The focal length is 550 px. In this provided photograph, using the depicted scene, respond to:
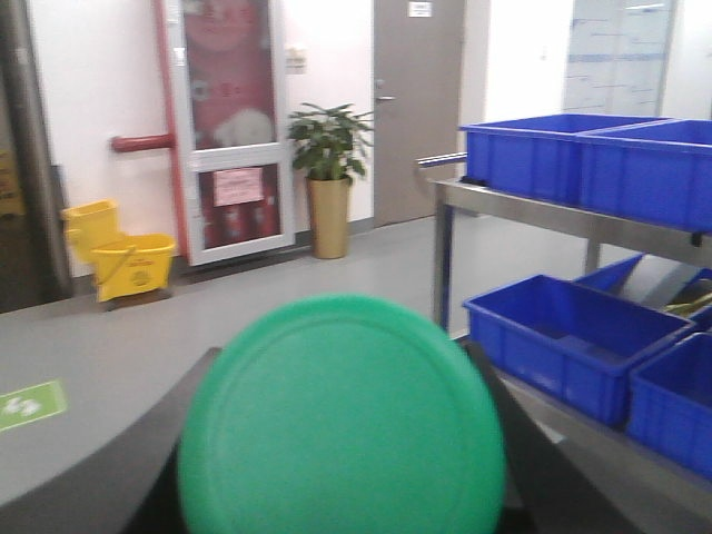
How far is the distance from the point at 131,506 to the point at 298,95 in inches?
150.15

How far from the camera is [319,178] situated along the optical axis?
3.662 metres

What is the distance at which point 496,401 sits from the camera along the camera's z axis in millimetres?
88

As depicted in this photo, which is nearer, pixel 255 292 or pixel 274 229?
pixel 255 292

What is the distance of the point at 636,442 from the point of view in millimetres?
1223

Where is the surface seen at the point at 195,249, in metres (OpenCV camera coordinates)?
(-0.896, 0.038, 3.397)

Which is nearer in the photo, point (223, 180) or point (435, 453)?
point (435, 453)

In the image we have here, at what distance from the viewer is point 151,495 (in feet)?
0.238

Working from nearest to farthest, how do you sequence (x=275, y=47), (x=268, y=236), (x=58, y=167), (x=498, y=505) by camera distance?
(x=498, y=505) < (x=58, y=167) < (x=275, y=47) < (x=268, y=236)

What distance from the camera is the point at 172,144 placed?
3.253 metres

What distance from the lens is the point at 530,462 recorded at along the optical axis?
3.10 inches

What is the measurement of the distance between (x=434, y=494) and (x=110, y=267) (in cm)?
320.2

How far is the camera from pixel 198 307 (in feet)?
10.089

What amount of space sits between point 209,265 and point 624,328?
2.613m

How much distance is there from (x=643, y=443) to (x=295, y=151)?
9.344 feet

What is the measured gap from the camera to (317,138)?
3577 millimetres

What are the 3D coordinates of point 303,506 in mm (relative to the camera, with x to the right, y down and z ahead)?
(-5, 35, 73)

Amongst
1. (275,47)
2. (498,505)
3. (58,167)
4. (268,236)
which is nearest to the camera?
(498,505)

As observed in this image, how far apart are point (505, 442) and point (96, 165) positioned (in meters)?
3.424

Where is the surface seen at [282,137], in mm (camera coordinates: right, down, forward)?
(-380, -685, 3557)

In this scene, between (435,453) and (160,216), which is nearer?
(435,453)

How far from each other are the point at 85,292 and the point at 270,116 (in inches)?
61.01

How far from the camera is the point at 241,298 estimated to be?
124.57 inches
